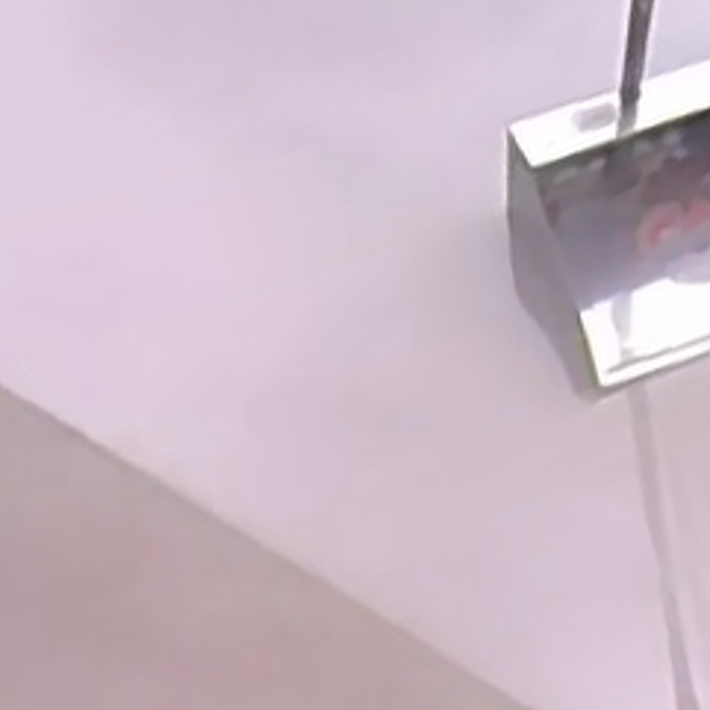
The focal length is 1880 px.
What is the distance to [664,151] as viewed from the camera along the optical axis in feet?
5.513

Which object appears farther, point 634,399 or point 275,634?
point 634,399

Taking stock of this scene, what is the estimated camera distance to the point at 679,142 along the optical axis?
1673 millimetres

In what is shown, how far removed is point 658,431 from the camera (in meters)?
1.627

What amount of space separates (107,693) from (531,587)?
495mm

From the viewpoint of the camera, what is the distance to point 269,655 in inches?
54.36

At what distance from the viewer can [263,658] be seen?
1378 millimetres

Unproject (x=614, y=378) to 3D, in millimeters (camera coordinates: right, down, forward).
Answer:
(223, 20, 1617)

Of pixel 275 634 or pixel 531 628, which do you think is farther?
pixel 531 628

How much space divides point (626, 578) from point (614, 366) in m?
0.204

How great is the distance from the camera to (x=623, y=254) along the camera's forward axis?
1665 millimetres

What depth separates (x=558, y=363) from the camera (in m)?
1.715

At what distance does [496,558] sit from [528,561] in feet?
0.098

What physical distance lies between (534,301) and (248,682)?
52.3 cm

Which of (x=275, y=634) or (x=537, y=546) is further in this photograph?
(x=537, y=546)

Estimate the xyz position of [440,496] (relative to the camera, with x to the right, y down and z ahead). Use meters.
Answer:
(0.081, 0.134, 1.796)

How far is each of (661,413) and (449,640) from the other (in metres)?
0.293

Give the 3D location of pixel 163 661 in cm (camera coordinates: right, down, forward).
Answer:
(-13.6, 21.8, 136.9)

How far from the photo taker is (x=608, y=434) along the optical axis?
1642mm

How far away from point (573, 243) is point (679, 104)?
0.516 ft

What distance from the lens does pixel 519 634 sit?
5.694 feet
